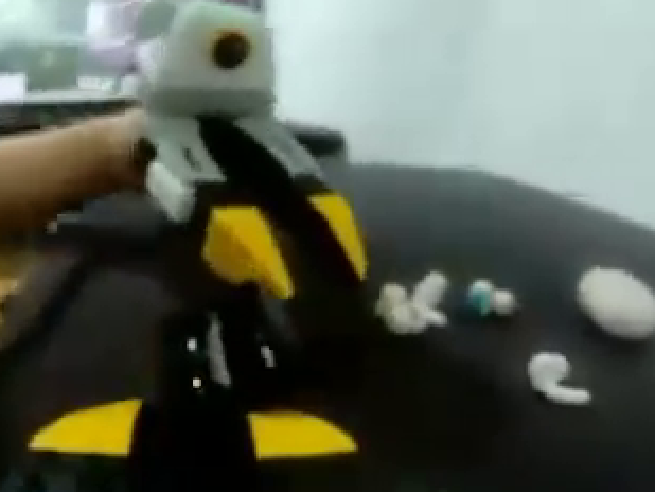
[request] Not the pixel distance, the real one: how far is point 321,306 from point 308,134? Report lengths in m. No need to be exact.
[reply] Roughly 1.26 metres in a straight line.
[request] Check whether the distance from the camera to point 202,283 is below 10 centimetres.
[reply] no
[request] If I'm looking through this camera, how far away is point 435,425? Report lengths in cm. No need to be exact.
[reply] I'd estimate 15 centimetres.
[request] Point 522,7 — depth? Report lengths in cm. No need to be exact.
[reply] It's about 67 centimetres away.
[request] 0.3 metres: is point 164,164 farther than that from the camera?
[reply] no
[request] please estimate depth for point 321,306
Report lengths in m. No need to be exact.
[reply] Roughly 0.24 metres from the viewpoint.
